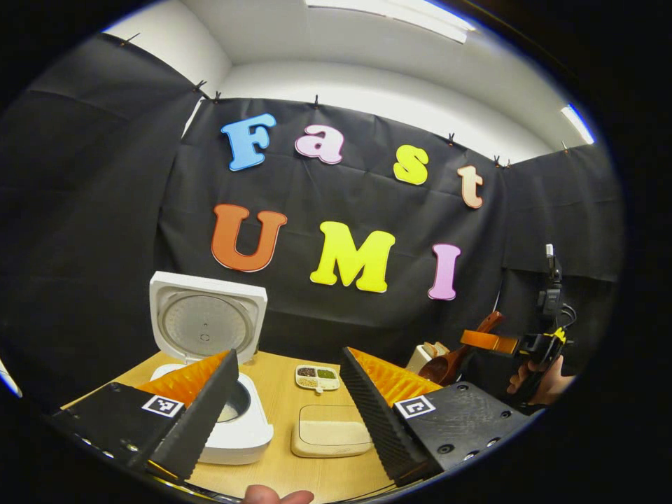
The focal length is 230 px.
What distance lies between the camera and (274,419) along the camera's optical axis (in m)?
0.39

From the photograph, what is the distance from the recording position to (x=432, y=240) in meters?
0.96

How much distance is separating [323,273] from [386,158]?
63.4 cm

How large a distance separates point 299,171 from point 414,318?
0.89 m

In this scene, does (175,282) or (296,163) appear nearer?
(175,282)

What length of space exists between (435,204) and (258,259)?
0.82 metres

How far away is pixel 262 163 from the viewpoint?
2.777ft

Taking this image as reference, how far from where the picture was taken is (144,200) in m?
0.61

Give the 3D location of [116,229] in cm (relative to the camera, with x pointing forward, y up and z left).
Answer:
(50.1, 9.5, 76.5)

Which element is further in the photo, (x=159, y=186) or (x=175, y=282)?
(x=159, y=186)

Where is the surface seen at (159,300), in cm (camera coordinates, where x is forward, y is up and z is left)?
(30.1, -10.2, 31.1)

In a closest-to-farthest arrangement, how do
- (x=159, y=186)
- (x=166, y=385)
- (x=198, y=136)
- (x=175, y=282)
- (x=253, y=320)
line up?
1. (x=166, y=385)
2. (x=175, y=282)
3. (x=253, y=320)
4. (x=159, y=186)
5. (x=198, y=136)

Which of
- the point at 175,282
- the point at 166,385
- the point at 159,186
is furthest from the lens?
the point at 159,186

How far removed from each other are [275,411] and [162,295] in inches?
16.87

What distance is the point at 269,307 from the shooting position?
0.83 meters

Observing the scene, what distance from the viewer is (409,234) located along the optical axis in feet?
3.08

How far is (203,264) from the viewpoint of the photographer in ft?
2.63

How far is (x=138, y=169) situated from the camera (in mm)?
540

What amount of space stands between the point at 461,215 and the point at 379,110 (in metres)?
0.73

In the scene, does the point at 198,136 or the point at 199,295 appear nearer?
the point at 199,295

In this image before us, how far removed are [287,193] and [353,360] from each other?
2.793 feet

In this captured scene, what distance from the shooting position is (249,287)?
15.24 inches

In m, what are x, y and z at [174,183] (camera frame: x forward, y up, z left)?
(0.730, 0.345, 0.673)
